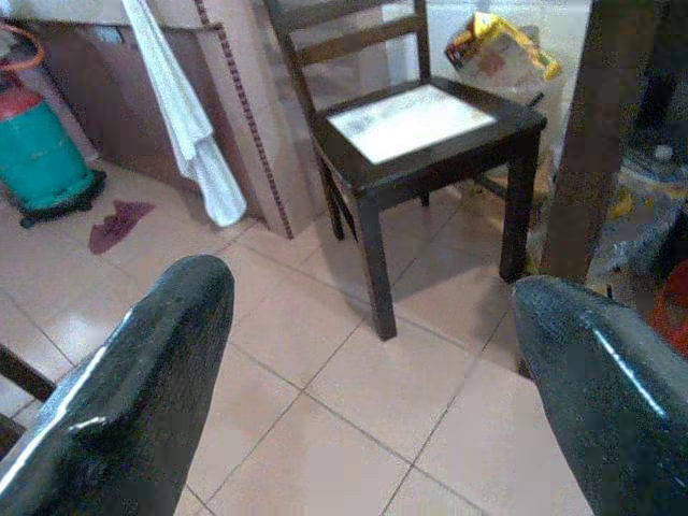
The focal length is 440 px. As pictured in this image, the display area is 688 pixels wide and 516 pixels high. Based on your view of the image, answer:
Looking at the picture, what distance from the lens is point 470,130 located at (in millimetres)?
818

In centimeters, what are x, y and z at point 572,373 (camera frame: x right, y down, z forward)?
(4.0, 2.1, 7.8)

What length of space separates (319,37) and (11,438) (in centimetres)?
93.7

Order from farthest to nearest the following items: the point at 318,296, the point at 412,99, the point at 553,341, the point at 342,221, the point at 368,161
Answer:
the point at 342,221 → the point at 318,296 → the point at 412,99 → the point at 368,161 → the point at 553,341

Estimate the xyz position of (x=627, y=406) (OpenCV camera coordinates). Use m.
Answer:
(0.041, 0.022, 0.064)

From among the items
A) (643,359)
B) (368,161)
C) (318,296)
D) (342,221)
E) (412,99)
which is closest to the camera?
(643,359)

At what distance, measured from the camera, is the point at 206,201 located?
1308 millimetres

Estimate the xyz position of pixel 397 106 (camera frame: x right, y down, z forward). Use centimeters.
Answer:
(10.4, -32.4, 94.0)

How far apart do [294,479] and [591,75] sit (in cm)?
79.6

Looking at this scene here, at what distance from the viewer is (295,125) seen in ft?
3.817

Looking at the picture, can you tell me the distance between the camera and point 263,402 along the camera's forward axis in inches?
37.00

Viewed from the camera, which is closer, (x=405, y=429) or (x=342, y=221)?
(x=405, y=429)

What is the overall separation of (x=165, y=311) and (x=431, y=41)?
136.5 centimetres

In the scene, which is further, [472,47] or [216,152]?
[216,152]

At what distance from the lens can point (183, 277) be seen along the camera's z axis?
0.083 metres

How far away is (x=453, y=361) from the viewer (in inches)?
36.86

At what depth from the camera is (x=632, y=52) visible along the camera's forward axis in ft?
1.411

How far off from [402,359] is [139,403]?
93.5cm

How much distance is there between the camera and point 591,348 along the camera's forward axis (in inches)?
2.80

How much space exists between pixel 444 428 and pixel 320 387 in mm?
269

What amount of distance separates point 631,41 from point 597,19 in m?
0.039

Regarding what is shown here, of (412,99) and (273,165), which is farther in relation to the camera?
(273,165)

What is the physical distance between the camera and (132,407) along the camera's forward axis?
0.058 m
